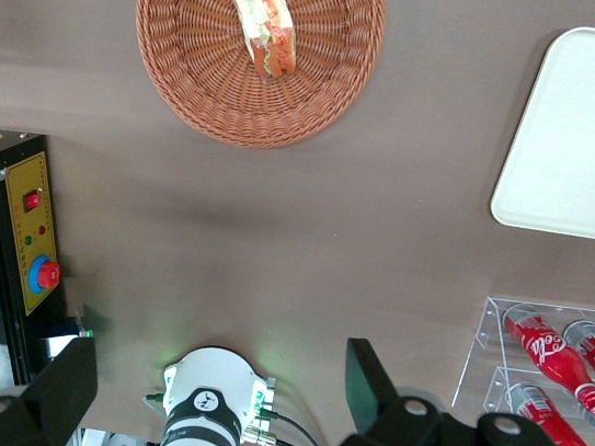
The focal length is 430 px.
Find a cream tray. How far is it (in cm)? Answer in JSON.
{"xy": [560, 149], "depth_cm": 57.1}
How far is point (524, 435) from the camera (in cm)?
9.2
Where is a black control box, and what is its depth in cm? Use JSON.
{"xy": [24, 225], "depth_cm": 59.6}
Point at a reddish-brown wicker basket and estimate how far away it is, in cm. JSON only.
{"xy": [186, 71], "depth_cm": 56.1}
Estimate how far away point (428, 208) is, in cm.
62.2
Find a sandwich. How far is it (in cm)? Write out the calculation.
Location: (261, 8)
Endpoints: (240, 18), (287, 5)
Apparent size = √((287 - 240)² + (18 - 5)²) = 49 px
Actual size ≈ 5.2 cm
Distance from the camera = focal length × actual size / apparent size = 430 × 5.2 / 49 = 45.6 cm
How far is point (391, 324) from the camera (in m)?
0.703
